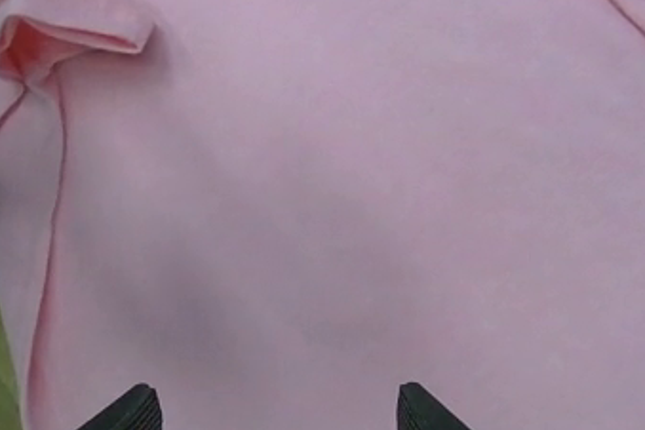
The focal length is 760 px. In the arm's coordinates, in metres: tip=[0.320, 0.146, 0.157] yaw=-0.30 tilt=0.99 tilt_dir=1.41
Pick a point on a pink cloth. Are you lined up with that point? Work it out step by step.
Pink cloth: at (524, 128)
Where the gripper would land if lowered straight down: (369, 390)
Gap right in the picture ≈ 0.060 m
Gap up in the picture ≈ 0.097 m
Picture right, in the arm's axes = (cos(yaw), sin(yaw)) = (cos(-0.30), sin(-0.30)) = (0.955, -0.296)
Picture up, in the arm's axes = (-sin(yaw), cos(yaw)) = (0.296, 0.955)
Move = gap right × picture right + gap up × picture up = 0.060 × (0.955, -0.296) + 0.097 × (0.296, 0.955) = (0.086, 0.075) m
Target = tip + move = (0.320, 0.146) + (0.086, 0.075) = (0.406, 0.221) m
Distance to move = √(0.086² + 0.075²) = 0.114 m
Lined up (within 0.02 m)? 0.114 ≥ 0.02, so no
